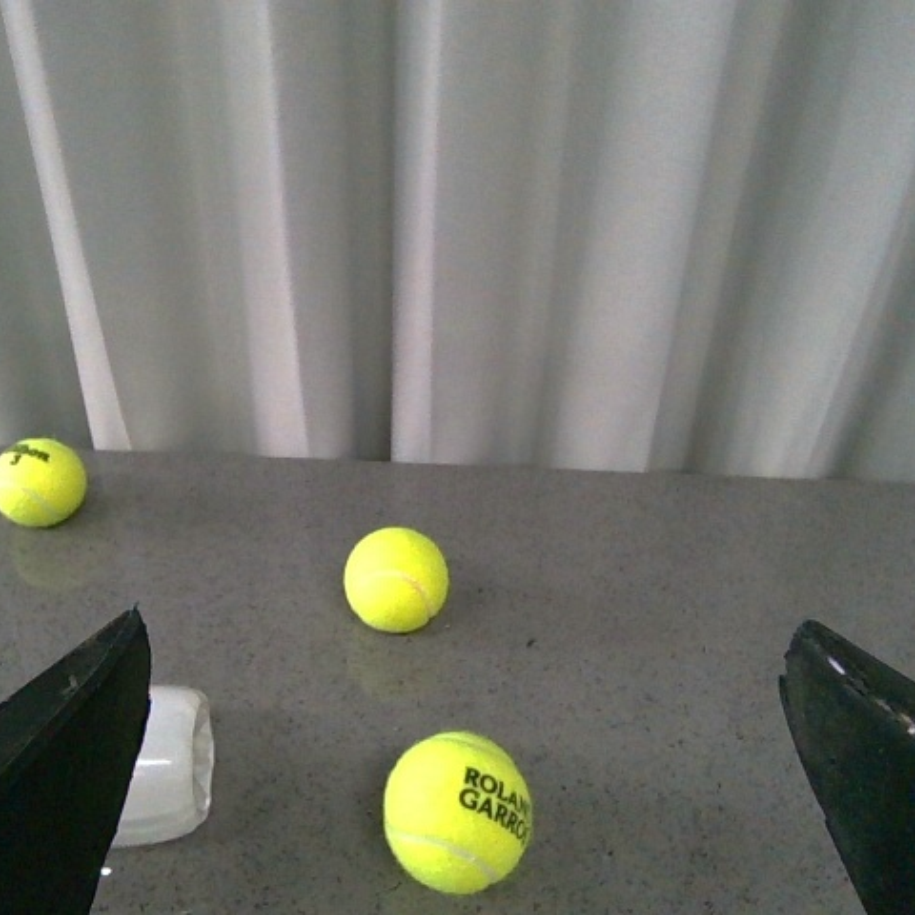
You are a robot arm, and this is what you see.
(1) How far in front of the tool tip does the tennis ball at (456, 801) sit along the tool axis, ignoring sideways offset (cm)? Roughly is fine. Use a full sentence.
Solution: In the gripper's forward direction, the gap from the tips to the tennis ball at (456, 801) measures 13 cm.
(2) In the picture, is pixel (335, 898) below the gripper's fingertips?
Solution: Yes.
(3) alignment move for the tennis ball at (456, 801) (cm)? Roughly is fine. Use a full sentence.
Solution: Aiming the tool tip at the tennis ball at (456, 801) without moving forward requires 2 cm right and 22 cm down.
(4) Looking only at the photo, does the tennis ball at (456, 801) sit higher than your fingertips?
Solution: No.
